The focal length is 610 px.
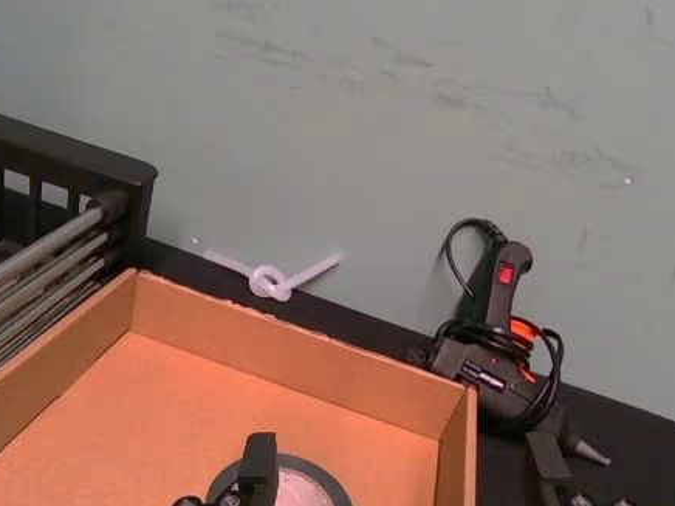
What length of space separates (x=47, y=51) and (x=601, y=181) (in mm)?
373

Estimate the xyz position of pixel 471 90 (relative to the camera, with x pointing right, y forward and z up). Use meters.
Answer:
(0.080, 0.361, 0.097)

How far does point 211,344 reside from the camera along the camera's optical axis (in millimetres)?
346

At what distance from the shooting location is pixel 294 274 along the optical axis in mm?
440

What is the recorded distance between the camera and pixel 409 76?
36.8 centimetres

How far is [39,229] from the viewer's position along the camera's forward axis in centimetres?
36.0

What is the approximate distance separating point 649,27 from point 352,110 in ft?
0.578

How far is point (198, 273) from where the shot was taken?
0.431 meters

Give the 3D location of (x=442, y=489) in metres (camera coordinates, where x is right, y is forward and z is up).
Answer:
(0.051, 0.289, -0.115)

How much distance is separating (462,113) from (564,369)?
19.2 cm

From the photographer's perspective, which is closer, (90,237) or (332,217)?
(90,237)

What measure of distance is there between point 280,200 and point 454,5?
16.6 centimetres

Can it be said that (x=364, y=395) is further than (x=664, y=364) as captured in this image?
No

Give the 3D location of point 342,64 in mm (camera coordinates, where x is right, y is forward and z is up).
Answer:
(4, 376, 115)

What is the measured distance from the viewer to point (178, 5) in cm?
39.0

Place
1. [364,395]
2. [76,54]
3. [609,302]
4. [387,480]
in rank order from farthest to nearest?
[76,54] > [609,302] > [364,395] > [387,480]

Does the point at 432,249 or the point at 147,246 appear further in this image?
the point at 147,246

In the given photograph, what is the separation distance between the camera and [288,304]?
0.424m

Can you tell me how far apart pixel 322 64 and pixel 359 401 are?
0.670 ft

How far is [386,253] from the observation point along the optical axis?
16.31 inches

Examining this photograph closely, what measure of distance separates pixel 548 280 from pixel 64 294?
285 millimetres

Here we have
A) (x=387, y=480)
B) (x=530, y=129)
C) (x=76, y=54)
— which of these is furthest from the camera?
(x=76, y=54)

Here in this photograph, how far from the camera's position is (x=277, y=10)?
14.73 inches
